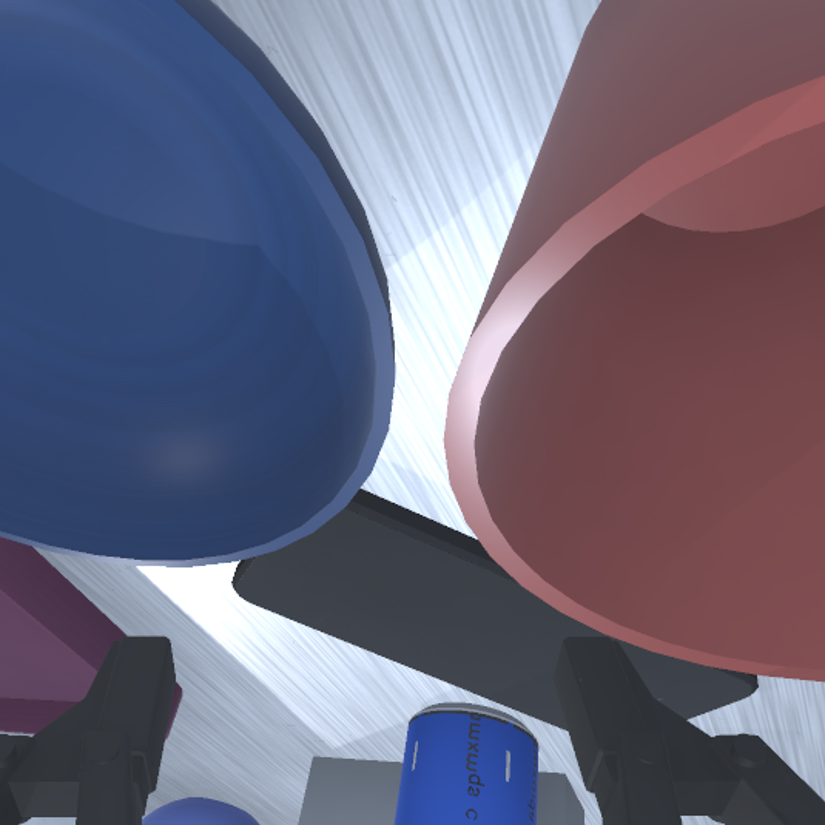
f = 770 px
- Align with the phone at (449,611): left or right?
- Right
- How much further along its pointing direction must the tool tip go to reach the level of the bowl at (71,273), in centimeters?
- 7.7 centimeters
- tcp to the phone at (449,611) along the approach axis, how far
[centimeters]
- 7.8 centimeters
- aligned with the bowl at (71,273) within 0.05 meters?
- No
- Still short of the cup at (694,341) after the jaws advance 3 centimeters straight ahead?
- No
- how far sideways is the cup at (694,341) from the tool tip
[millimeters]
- Right 52 millimeters
